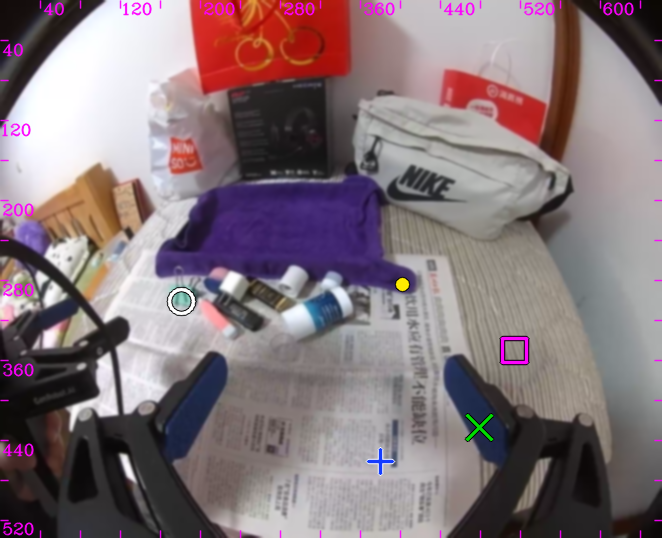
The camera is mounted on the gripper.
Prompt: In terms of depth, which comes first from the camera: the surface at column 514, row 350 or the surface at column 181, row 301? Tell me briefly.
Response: The surface at column 514, row 350 is closest.

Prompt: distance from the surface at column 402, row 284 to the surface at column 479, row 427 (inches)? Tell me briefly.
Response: Approximately 10.0 inches.

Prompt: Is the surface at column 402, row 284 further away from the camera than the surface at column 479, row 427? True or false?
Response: True.

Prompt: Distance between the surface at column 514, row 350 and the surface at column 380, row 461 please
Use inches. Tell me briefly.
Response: Straight line: 8.4 inches.

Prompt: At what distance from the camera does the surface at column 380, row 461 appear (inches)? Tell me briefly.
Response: Around 7.6 inches.

